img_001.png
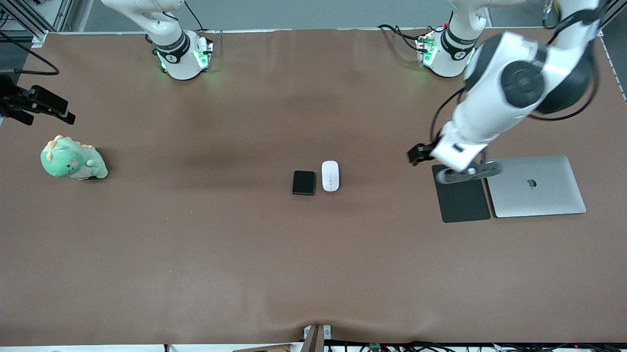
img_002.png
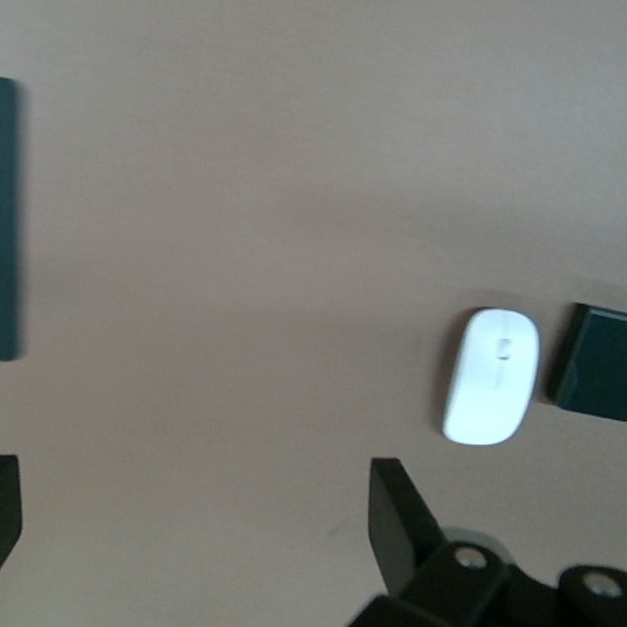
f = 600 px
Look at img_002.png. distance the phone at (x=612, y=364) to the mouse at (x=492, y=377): 10.0 centimeters
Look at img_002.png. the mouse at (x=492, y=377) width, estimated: 6.3 centimeters
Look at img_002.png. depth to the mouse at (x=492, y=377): 44.5 centimeters
